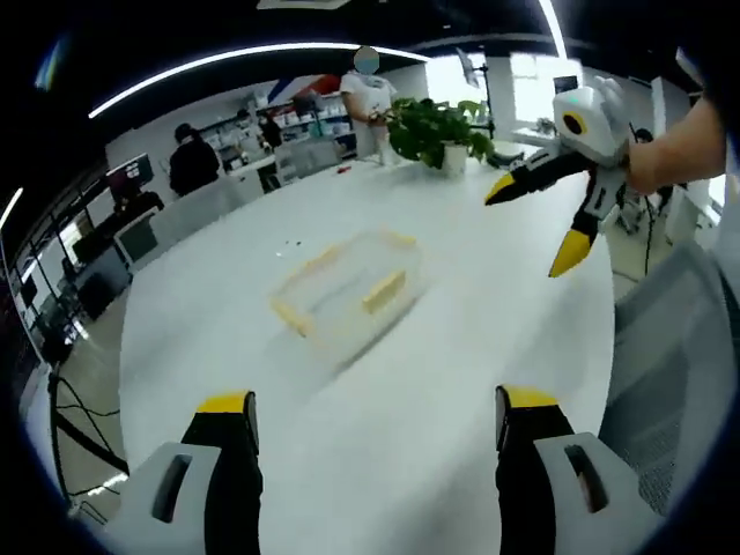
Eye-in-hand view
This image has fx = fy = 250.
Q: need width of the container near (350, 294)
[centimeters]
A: 12.9
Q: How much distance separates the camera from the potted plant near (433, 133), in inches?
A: 25.3
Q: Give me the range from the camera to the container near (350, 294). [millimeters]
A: 348
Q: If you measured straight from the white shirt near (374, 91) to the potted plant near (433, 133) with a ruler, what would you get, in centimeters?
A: 108.7
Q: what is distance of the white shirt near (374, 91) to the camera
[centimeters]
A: 132.2
